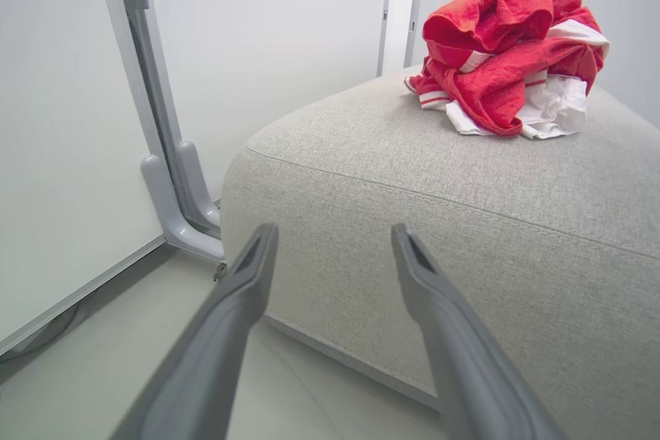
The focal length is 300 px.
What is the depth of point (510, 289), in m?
0.232
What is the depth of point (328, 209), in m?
0.288
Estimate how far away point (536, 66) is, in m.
0.285
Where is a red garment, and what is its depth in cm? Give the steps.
Position in the image: (492, 48)
Endpoints: (423, 67), (601, 67)
Span in the image = 601 - 423 = 178 px
True span ≈ 18.8 cm
Distance = focal length × true span / span in the image = 300 × 18.8 / 178 = 31.7 cm
